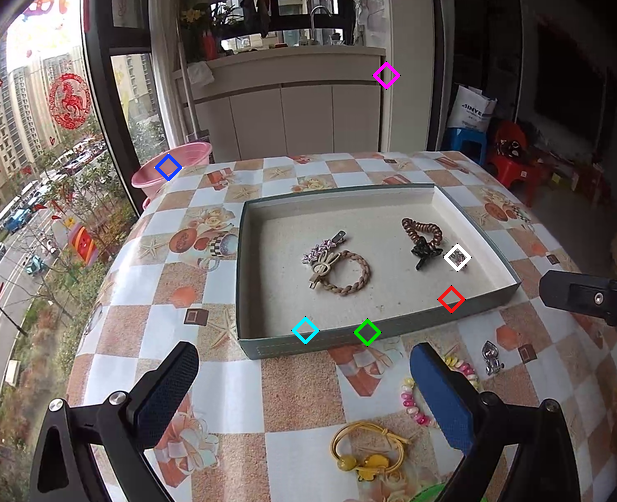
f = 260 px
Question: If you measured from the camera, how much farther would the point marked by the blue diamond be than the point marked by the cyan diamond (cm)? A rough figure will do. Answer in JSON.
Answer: {"result_cm": 87}

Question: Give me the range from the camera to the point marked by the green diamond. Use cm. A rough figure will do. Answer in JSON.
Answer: {"result_cm": 20}

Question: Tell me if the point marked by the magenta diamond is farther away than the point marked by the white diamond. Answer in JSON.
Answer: {"result": true}

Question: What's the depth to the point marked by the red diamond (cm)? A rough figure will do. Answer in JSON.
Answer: {"result_cm": 24}

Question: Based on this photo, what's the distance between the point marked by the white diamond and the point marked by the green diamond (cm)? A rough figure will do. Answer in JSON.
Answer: {"result_cm": 16}

